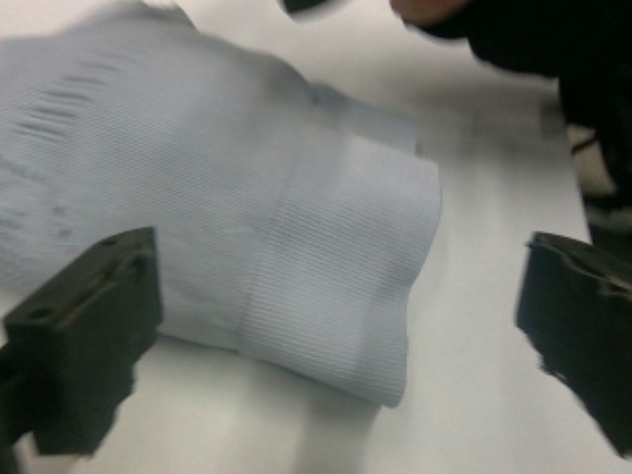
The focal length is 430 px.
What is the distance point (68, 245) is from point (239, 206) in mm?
55

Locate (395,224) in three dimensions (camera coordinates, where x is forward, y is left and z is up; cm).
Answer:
(15.1, -2.8, 0.4)

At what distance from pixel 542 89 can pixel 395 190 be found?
242 millimetres

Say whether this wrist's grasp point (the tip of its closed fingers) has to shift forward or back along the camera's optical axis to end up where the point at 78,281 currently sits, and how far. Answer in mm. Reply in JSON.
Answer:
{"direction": "back", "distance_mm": 42}

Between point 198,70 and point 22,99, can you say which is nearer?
point 22,99

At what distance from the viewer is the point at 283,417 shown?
0.14 m

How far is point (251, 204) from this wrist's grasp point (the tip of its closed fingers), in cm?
4.2

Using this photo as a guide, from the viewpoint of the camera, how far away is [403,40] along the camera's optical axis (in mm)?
345

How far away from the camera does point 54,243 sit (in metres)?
0.13

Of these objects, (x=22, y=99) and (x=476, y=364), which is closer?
(x=22, y=99)

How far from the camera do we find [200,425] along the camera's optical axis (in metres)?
0.14

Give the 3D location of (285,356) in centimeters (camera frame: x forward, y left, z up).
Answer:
(14.1, 1.0, -4.0)

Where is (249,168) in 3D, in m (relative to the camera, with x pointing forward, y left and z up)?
(0.143, 0.022, 0.023)

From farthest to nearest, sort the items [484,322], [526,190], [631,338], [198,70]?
[526,190], [484,322], [198,70], [631,338]

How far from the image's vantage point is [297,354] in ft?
0.47

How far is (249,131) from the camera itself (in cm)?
15.1

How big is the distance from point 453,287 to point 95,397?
16.0cm

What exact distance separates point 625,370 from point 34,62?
187 millimetres

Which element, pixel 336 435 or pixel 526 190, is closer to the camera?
pixel 336 435

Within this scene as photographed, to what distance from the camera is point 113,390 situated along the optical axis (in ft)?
0.24

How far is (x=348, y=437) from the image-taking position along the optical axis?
0.475 feet

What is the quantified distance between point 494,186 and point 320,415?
166 millimetres

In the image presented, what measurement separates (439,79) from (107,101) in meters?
0.25

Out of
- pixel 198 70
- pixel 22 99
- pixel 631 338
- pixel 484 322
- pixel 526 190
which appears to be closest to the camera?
pixel 631 338

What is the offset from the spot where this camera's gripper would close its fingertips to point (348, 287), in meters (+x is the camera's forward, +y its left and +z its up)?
(0.034, -0.005, -0.011)

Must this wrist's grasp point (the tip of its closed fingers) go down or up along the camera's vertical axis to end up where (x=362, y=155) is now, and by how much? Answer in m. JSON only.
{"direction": "up", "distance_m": 0.037}

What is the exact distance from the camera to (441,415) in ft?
0.51
